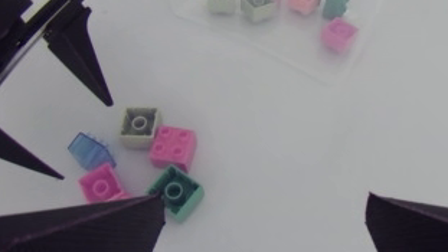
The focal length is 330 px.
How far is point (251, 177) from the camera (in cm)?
26.7
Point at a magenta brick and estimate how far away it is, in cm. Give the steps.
Position in the image: (175, 140)
Edges: (152, 145), (195, 152)
Span in the image = sqrt((195 - 152)**2 + (152 - 145)**2) = 44 px
True span ~ 3.6 cm
Depth = focal length * true span / span in the image = 330 * 3.6 / 44 = 27.0 cm
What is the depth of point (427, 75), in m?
0.353
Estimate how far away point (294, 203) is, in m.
0.256
